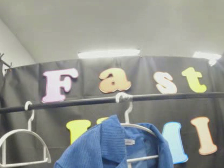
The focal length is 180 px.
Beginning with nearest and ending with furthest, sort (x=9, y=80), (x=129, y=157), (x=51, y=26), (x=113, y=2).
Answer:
1. (x=129, y=157)
2. (x=9, y=80)
3. (x=113, y=2)
4. (x=51, y=26)

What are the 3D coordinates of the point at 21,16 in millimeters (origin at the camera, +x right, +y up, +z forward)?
(-1313, 1328, 2371)

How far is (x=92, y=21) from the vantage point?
8.626 feet

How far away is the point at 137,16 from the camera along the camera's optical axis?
98.34 inches

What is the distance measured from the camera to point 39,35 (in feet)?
9.28

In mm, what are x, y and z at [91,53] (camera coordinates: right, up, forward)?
(-374, 691, 3371)

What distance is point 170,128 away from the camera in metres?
1.12

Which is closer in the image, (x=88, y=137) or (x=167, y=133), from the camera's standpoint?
(x=88, y=137)

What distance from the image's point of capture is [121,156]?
352mm

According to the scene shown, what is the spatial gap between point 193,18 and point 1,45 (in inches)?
112.91

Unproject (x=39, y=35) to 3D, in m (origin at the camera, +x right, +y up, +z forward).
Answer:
(-1.204, 1.047, 2.820)

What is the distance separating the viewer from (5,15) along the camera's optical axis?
7.370ft

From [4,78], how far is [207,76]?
6.004 ft

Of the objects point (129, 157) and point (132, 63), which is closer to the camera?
point (129, 157)

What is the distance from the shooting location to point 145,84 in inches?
55.60

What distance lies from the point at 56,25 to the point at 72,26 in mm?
264

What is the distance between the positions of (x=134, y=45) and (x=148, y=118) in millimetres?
2234

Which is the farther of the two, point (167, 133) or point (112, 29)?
point (112, 29)

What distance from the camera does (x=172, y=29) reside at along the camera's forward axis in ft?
8.69

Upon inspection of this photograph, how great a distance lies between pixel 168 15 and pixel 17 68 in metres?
2.23

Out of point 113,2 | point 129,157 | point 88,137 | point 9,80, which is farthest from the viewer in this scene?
point 113,2

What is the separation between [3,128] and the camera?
1.05 metres

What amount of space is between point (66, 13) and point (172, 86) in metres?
2.00
